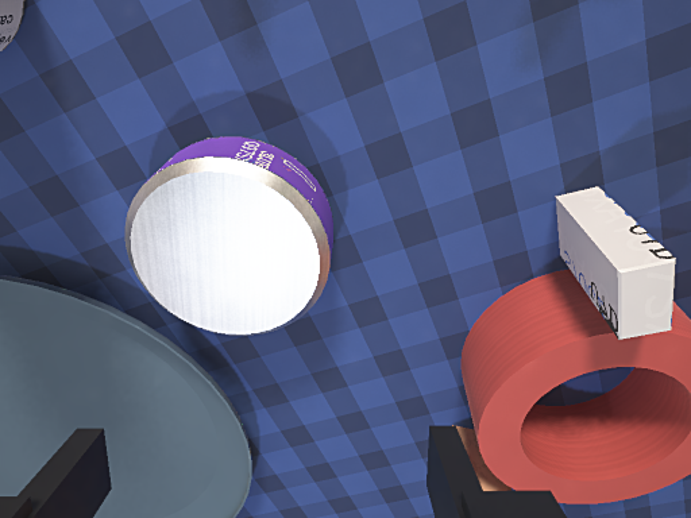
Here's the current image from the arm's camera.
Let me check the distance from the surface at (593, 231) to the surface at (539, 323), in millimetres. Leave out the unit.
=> 50
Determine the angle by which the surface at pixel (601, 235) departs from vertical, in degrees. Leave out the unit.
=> 0
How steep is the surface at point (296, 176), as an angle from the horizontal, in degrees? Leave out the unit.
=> 90
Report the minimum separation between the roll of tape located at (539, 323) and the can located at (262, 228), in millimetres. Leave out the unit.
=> 86
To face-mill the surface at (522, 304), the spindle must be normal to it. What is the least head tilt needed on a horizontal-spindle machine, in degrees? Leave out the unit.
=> 0
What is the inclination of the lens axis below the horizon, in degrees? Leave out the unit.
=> 59
